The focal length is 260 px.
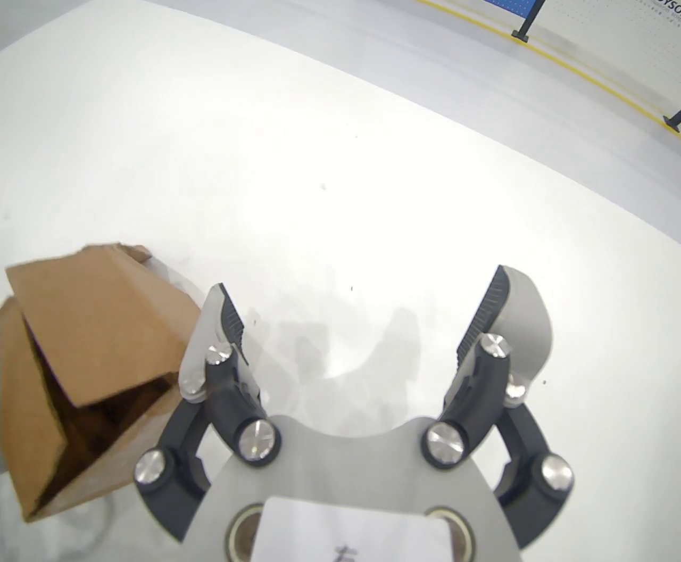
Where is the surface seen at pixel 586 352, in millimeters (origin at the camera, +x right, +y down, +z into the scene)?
(213, 80, 220)

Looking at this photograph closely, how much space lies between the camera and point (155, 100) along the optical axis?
10.47 inches

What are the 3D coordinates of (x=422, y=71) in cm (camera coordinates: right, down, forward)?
(47.4, -124.4, 162.2)

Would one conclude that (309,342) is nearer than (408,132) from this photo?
Yes

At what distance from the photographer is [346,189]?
0.832 ft

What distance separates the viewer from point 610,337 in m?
0.230

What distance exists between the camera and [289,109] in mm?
289

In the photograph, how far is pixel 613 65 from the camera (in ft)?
6.180

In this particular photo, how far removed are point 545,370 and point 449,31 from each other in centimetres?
264.2

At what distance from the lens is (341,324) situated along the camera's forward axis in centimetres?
19.7

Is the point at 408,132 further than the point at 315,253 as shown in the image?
Yes

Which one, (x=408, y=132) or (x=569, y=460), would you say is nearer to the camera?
(x=569, y=460)

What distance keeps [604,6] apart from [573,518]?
3.046m

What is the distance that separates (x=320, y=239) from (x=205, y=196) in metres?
0.112

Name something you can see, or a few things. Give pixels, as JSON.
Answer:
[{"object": "carton", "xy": [91, 340]}]

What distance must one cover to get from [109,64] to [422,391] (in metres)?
0.499

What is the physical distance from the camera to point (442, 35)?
1.883m

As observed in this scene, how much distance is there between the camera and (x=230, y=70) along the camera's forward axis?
305 millimetres
